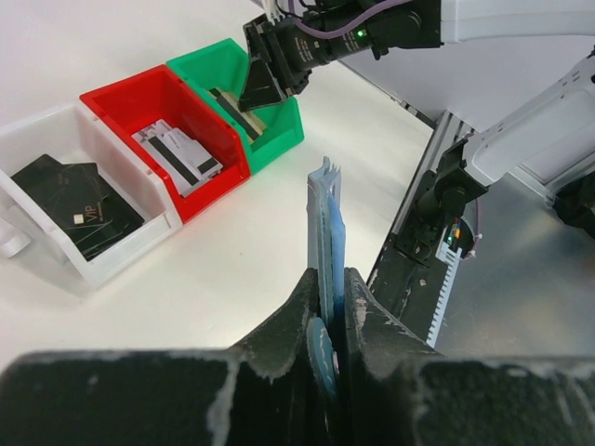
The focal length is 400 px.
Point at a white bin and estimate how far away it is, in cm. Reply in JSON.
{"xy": [66, 134], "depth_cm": 46.7}
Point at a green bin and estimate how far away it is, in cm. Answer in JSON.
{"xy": [211, 69], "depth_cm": 59.6}
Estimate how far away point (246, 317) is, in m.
0.494
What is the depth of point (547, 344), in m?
0.678
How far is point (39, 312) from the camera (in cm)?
40.9
